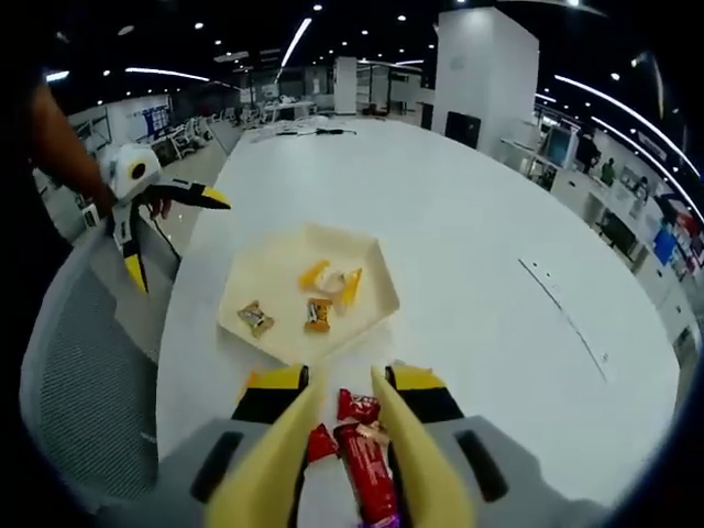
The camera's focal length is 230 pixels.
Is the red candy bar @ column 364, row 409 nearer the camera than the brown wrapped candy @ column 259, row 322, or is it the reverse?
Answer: The red candy bar
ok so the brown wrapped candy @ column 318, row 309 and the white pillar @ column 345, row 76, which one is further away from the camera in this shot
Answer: The white pillar
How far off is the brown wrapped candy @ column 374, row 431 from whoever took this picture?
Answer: ~15.4 cm
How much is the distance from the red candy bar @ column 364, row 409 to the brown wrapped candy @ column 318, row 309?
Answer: ~11.9 cm
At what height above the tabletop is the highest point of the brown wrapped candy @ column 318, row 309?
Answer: ~1.7 cm
